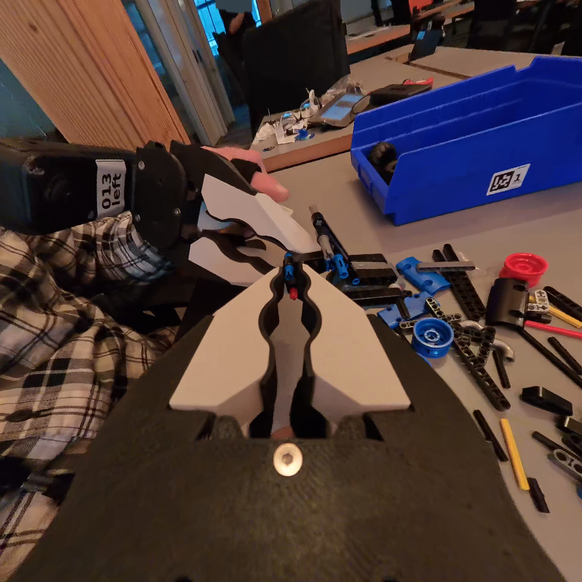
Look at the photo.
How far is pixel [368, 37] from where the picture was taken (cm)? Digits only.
143
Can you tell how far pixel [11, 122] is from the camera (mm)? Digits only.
2065
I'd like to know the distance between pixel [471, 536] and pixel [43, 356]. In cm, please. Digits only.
31
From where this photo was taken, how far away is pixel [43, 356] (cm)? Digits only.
22
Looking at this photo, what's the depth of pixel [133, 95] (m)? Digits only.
0.46
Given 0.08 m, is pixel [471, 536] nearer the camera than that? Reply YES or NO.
YES
